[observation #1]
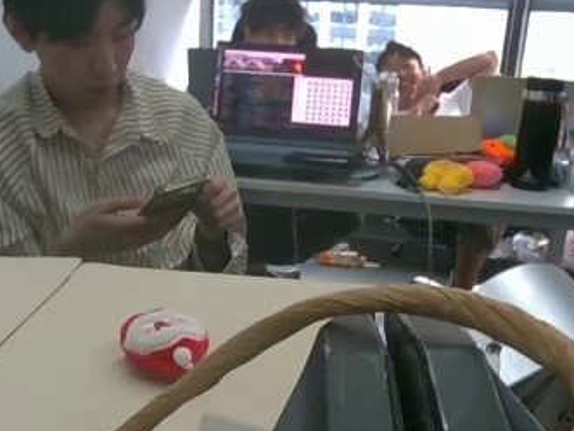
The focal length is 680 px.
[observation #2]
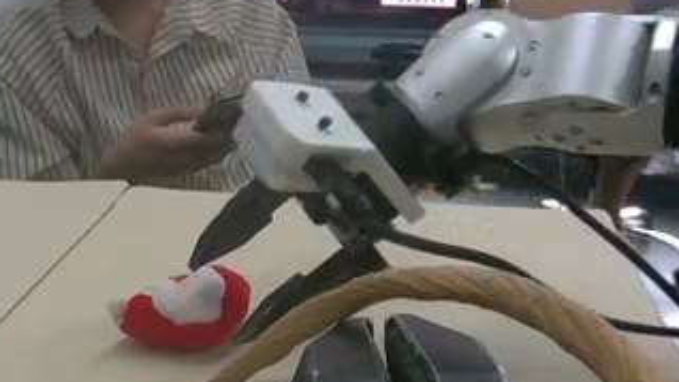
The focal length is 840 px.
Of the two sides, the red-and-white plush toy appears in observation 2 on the left.
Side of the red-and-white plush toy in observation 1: left.
